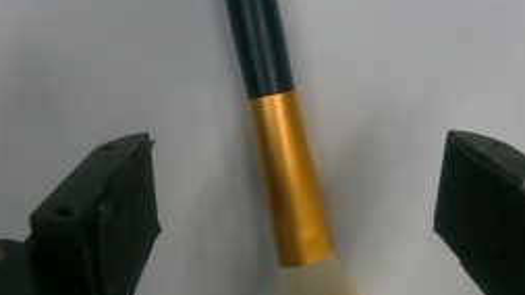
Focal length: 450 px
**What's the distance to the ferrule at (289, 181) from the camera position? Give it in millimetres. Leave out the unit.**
116

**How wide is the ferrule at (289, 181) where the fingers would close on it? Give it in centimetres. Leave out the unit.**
1.4

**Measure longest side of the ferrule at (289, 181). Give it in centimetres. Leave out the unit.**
4.5

